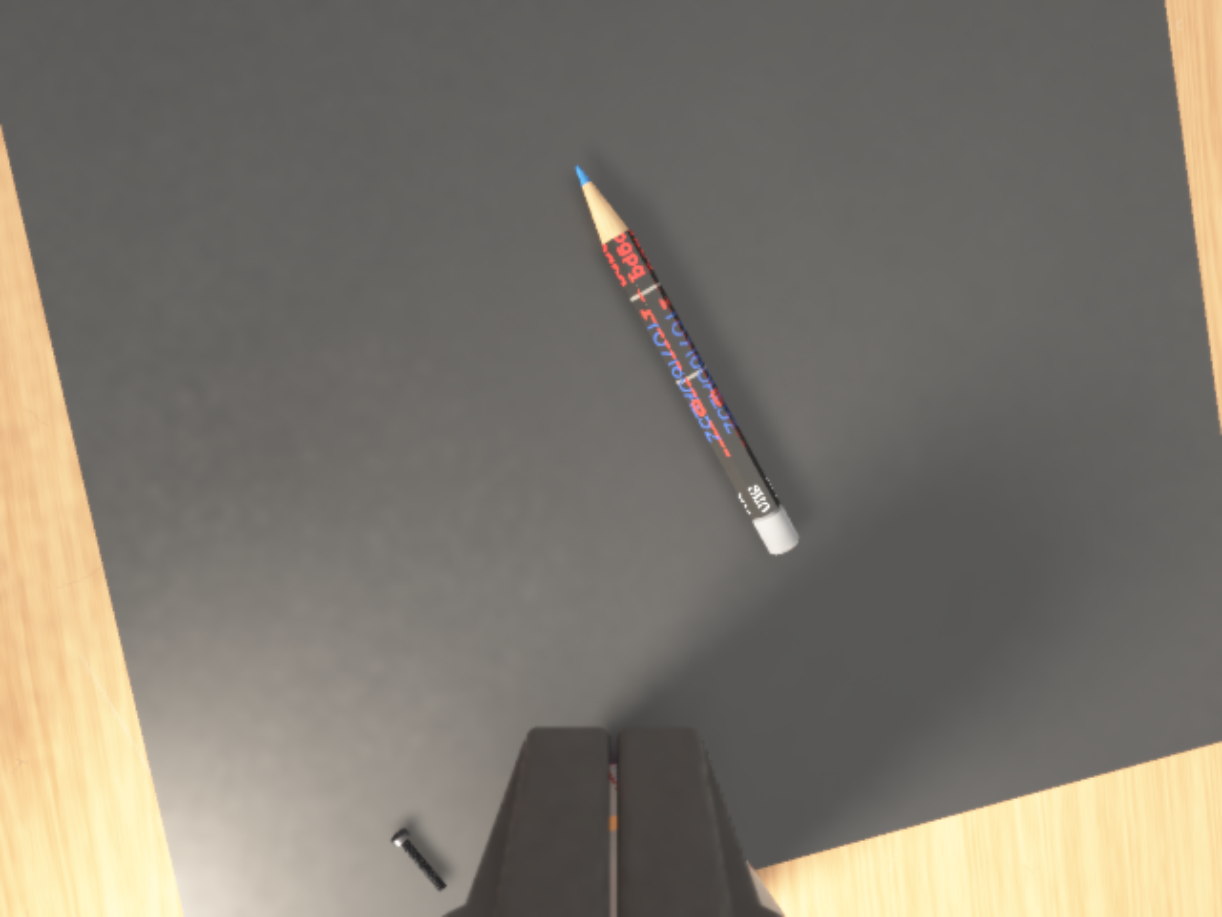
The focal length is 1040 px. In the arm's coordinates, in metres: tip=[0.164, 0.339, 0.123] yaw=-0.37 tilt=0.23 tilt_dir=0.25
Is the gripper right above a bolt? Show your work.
Bolt: at (417, 858)
Spot straight below the gripper: (481, 526)
Offset right in the image ~ -0.020 m
Offset up in the image ~ -0.098 m
Image right, in the arm's axes = (cos(yaw), sin(yaw)) = (cos(-0.37), sin(-0.37)) = (0.932, -0.362)
Image up, in the arm's axes = (-sin(yaw), cos(yaw)) = (0.362, 0.932)
Move = offset right * image right + offset up * image up = -0.020 * (0.932, -0.362) + (-0.098) * (0.362, 0.932) = (-0.054, -0.084) m
Goal = tip + move = (0.164, 0.339) + (-0.054, -0.084) = (0.110, 0.255) m
Length of the move = sqrt((-0.054)**2 + (-0.084)**2) = 0.100 m
Lined up (within 0.02 m)? 0.100 >= 0.02, so no
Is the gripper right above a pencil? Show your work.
Pencil: at (690, 373)
Spot straight below the gripper: (481, 526)
Offset right in the image ~ 0.061 m
Offset up in the image ~ 0.046 m
Image right, in the arm's axes = (cos(yaw), sin(yaw)) = (cos(-0.37), sin(-0.37)) = (0.932, -0.362)
Image up, in the arm's axes = (-sin(yaw), cos(yaw)) = (0.362, 0.932)
Move = offset right * image right + offset up * image up = 0.061 * (0.932, -0.362) + 0.046 * (0.362, 0.932) = (0.074, 0.021) m
Goal = tip + move = (0.164, 0.339) + (0.074, 0.021) = (0.238, 0.360) m
Length of the move = sqrt(0.074**2 + 0.021**2) = 0.077 m
Lined up (within 0.02 m)? 0.077 >= 0.02, so no
